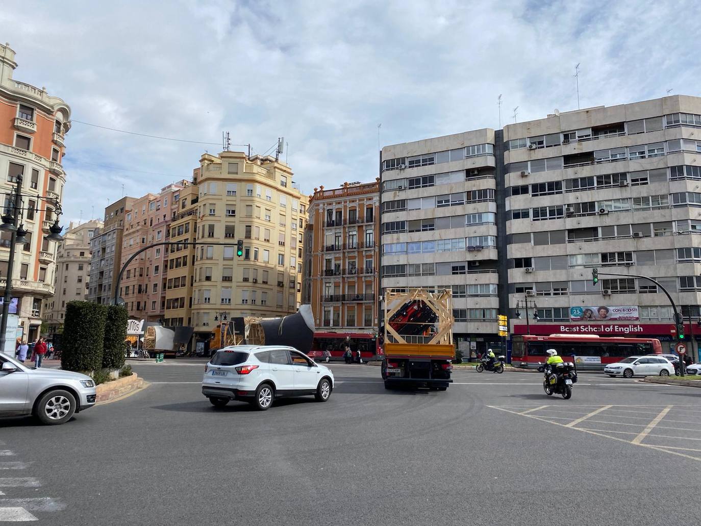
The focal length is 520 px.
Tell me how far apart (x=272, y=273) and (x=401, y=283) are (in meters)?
19.7

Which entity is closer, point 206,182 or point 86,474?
point 86,474

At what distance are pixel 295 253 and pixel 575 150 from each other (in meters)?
38.2

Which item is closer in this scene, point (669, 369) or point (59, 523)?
point (59, 523)

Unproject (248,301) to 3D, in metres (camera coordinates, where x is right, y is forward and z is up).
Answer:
(-12.75, 65.12, -4.77)

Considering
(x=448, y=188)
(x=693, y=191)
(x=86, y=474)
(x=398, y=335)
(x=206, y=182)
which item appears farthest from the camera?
(x=206, y=182)

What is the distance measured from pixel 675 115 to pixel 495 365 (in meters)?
32.2

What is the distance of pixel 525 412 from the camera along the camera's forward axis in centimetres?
1308

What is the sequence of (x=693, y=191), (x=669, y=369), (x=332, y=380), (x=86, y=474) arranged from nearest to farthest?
1. (x=86, y=474)
2. (x=332, y=380)
3. (x=669, y=369)
4. (x=693, y=191)

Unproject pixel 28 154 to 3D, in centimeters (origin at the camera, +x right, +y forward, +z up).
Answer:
(-2769, 4491, 930)

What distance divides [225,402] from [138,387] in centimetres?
608

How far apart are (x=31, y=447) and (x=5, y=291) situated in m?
10.7

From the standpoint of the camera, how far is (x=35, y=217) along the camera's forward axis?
46594 mm

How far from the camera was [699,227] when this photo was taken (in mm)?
46281

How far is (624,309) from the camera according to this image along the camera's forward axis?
4731cm

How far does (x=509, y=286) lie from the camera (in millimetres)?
52344

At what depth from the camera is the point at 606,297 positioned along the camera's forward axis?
48031 mm

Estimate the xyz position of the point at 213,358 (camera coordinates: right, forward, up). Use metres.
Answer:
(-3.36, 12.75, -2.34)

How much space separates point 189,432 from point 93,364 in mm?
6870

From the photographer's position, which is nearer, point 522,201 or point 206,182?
point 522,201

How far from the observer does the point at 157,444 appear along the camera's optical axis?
8023 millimetres

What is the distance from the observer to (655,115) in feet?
160

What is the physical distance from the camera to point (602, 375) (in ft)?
116
